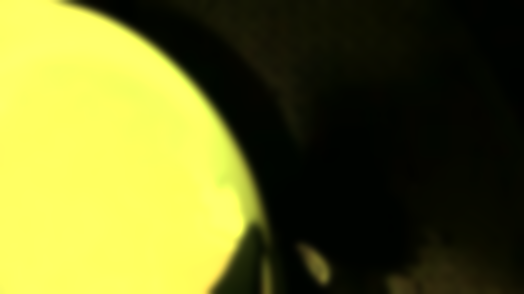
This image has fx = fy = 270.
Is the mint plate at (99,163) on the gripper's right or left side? left
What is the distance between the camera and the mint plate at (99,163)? ~123 millimeters
